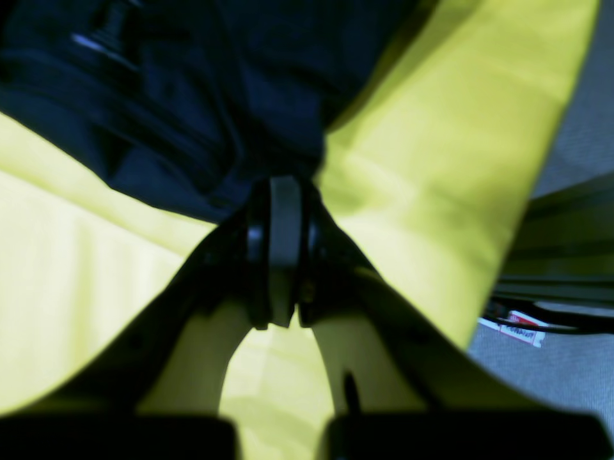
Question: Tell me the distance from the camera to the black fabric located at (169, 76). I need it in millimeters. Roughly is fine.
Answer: Along the camera's viewing axis, the black fabric located at (169, 76) is 197 mm out.

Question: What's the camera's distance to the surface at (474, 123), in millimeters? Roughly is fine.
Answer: The range from the camera to the surface at (474, 123) is 198 mm.

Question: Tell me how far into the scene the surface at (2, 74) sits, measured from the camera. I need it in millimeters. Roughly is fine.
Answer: The surface at (2, 74) appears at a camera distance of 194 mm.

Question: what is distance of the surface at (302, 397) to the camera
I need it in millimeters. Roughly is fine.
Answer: The estimated depth of the surface at (302, 397) from the camera is 176 mm.

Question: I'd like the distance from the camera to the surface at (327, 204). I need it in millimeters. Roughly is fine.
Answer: The distance between the lens and the surface at (327, 204) is 191 mm.

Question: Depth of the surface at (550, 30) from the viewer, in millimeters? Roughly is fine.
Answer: Looking through the camera, the surface at (550, 30) is about 211 mm away.

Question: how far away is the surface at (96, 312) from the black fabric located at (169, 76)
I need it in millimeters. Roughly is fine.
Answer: The segment joining the black fabric located at (169, 76) and the surface at (96, 312) has a length of 141 mm.

